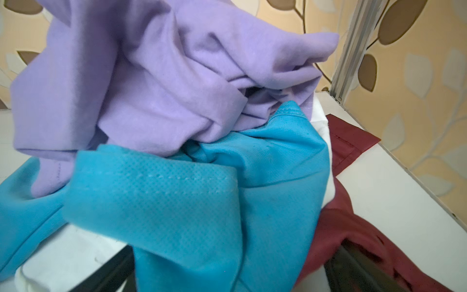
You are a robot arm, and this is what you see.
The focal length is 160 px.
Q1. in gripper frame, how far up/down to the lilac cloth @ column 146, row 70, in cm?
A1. up by 8

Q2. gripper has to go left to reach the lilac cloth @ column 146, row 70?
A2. yes

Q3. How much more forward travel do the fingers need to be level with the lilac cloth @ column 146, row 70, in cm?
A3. 6

